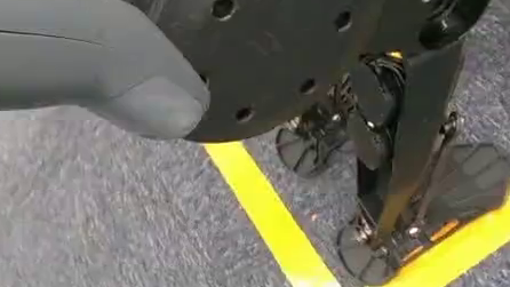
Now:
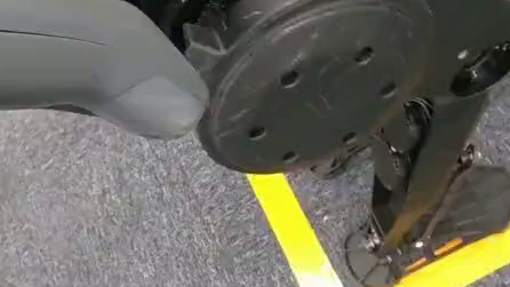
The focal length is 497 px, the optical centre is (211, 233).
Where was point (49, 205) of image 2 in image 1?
[32, 236]
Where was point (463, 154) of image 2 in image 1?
[445, 122]
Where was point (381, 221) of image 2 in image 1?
[370, 209]
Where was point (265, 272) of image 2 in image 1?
[259, 281]
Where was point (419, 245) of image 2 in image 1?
[413, 231]
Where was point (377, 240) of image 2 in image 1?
[369, 231]
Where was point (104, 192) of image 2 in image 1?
[87, 219]
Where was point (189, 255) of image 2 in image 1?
[178, 273]
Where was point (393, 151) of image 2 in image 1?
[371, 126]
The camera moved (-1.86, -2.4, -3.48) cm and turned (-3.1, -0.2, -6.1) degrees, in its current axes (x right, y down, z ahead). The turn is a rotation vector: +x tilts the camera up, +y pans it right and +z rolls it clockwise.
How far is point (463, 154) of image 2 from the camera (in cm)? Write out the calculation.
Match in image 1: (445, 122)
Lens distortion: small
With the camera's turn undone = (445, 122) rotated by (3.1, 0.2, 6.1) degrees = (462, 119)
Shift in y = 119 - 154 = -35 px
Pixels from centre = 119 - 233 = -114 px
Depth = (focal length * move down - pixels from centre * move ahead) / shift = (497 * (-2.4) - (-114) * (-3.48)) / (-35) = (-1192.8 - 396.72) / (-35) = -1589.52 / (-35) = 45.4 cm
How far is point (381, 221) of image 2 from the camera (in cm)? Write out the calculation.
Match in image 1: (370, 209)
Lens distortion: small
With the camera's turn undone = (370, 209) rotated by (3.1, 0.2, 6.1) degrees = (376, 199)
Shift in y = 199 - 221 = -22 px
Pixels from centre = 199 - 233 = -34 px
Depth = (focal length * move down - pixels from centre * move ahead) / shift = (497 * (-2.4) - (-34) * (-3.48)) / (-22) = (-1192.8 - 118.32) / (-22) = -1311.12 / (-22) = 59.6 cm
